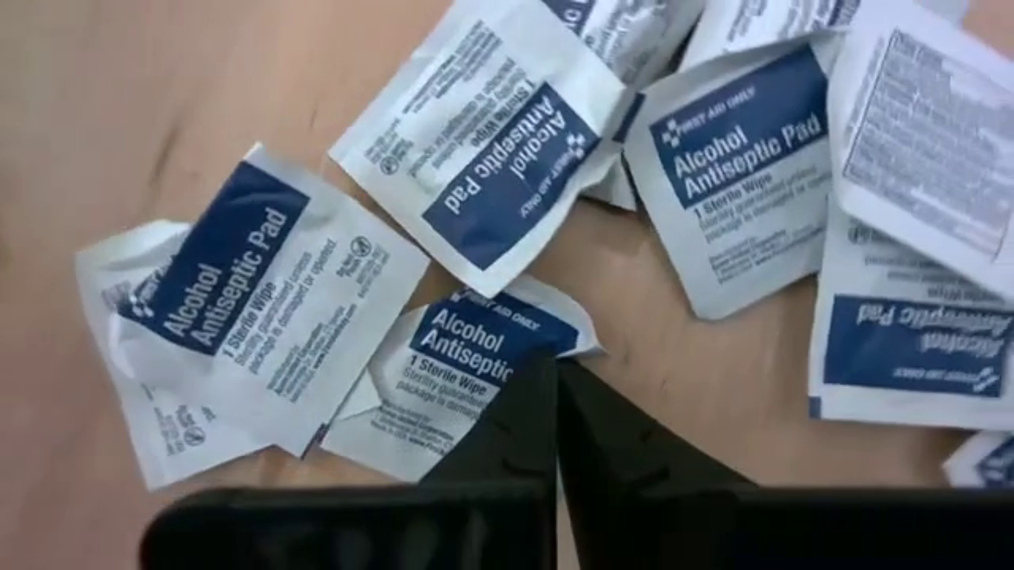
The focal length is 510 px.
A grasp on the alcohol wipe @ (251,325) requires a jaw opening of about 3cm.
